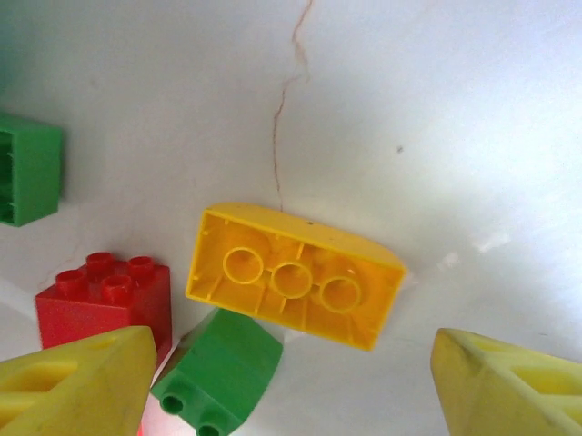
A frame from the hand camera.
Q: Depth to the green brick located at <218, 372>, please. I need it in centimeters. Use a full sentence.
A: The green brick located at <218, 372> is at a depth of 12.5 centimeters.
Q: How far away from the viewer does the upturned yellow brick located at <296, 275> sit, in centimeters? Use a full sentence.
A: The estimated depth of the upturned yellow brick located at <296, 275> from the camera is 11.9 centimeters.
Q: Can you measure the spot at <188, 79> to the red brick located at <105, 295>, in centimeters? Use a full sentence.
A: Going straight from the spot at <188, 79> to the red brick located at <105, 295> covers 7.6 centimeters.
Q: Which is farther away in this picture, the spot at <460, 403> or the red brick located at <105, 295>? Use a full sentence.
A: Looking at the spot at <460, 403> and the red brick located at <105, 295>, the one further back is the red brick located at <105, 295>.
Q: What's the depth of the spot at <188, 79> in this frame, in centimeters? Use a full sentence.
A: The image puts the spot at <188, 79> at a depth of 11.9 centimeters.
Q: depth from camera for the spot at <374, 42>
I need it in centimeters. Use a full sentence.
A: Looking through the camera, the spot at <374, 42> is about 11.0 centimeters away.
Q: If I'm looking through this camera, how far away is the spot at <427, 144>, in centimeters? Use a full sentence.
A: Along the camera's viewing axis, the spot at <427, 144> is 11.7 centimeters out.
